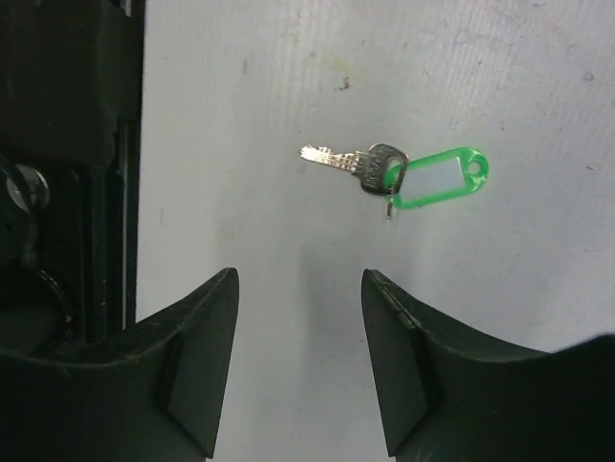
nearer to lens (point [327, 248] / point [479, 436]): point [479, 436]
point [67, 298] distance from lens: 0.233m
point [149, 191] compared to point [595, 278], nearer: point [595, 278]
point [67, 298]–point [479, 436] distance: 0.248m
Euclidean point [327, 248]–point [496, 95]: 0.106m
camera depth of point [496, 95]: 0.162m
